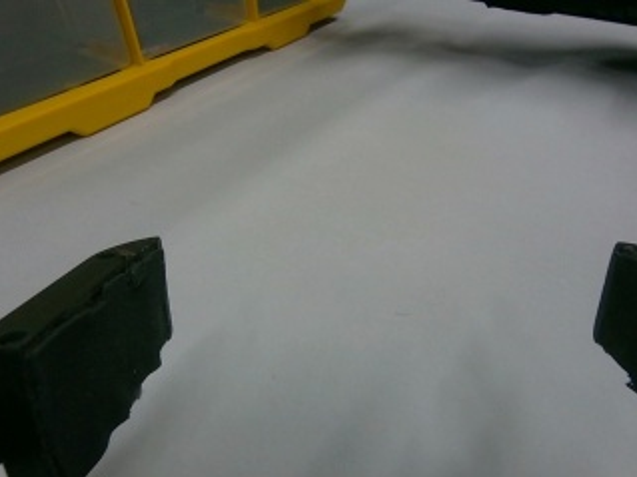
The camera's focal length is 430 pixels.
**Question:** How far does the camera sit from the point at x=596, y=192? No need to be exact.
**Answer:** 0.23 m or so.

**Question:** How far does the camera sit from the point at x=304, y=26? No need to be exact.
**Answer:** 0.42 m or so.

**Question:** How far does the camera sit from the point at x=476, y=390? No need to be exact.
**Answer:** 0.15 m or so.

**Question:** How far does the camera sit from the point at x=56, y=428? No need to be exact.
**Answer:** 0.06 m or so.

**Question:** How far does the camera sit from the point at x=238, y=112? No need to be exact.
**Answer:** 0.31 m or so.

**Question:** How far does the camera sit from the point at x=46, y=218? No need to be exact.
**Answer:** 0.22 m or so.

